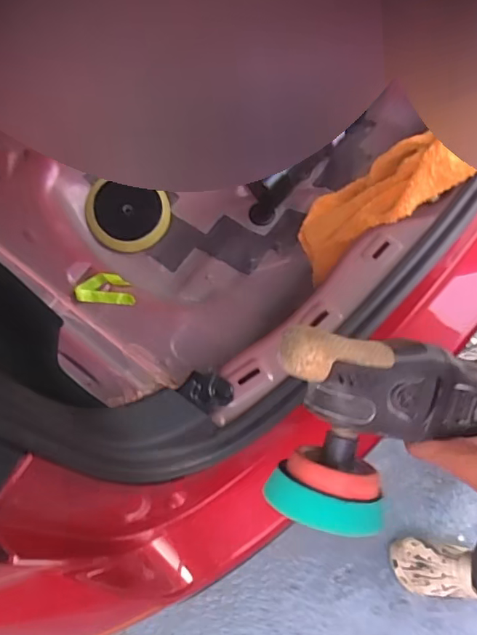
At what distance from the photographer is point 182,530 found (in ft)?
1.759

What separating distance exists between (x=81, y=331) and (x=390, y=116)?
2.210ft

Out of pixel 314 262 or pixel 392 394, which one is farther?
pixel 314 262

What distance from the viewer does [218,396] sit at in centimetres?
58.9

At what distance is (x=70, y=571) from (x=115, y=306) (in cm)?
48.8

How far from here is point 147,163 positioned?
0.994m

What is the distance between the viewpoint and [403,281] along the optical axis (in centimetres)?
63.7

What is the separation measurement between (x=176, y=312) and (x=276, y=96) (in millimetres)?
399

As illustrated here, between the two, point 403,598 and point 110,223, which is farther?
point 403,598

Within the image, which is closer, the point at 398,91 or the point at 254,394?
the point at 254,394

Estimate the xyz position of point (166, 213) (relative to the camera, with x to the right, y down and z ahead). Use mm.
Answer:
(-136, -188, 980)

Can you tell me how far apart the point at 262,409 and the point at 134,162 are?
58.9 centimetres

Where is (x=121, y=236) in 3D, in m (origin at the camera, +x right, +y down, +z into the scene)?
(-0.214, -0.144, 0.954)

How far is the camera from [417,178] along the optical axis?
2.178ft

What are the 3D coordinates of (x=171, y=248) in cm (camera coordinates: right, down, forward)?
(-12.4, -12.2, 95.7)

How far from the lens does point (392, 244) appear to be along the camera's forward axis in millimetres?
664

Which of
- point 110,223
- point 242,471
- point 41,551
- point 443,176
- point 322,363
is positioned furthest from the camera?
point 110,223

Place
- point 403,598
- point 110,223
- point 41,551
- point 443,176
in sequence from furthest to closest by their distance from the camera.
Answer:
point 403,598 → point 110,223 → point 443,176 → point 41,551

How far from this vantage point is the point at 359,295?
0.637m

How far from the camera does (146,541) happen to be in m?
0.518

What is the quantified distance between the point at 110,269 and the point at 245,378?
0.390m

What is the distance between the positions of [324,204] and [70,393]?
1.722 ft

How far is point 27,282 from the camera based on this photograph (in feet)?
2.754
